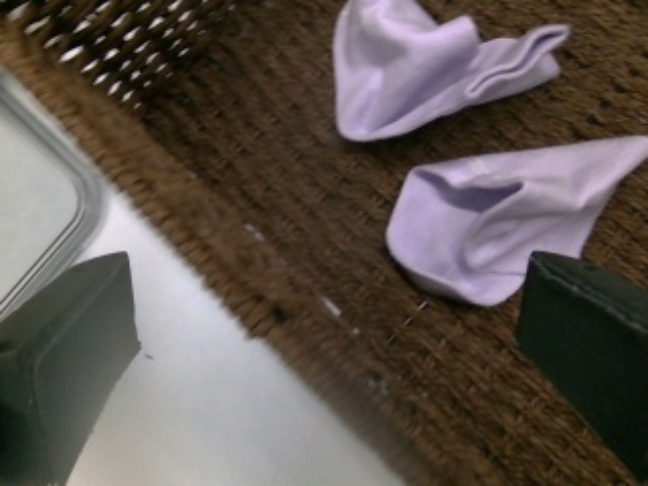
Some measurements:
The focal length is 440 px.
Q: 0.3m: is the spot at pixel (262, 316) farther than that from the camera?
a) No b) Yes
A: a
Q: Please identify which of the spot at pixel (549, 211) and the spot at pixel (614, 55) is nearest the camera.
a) the spot at pixel (549, 211) b) the spot at pixel (614, 55)
A: a
Q: What is the true 3D distance from the spot at pixel (572, 250) to the spot at pixel (175, 383)?
a) 0.107m b) 0.053m c) 0.216m d) 0.027m
A: c
Q: How far does the camera sit from the spot at pixel (598, 132)?
a) 0.243m b) 0.146m
A: a
Q: Checking: how far is the spot at pixel (572, 250) from my camera right now?
a) 0.391m b) 0.132m c) 0.227m
A: c
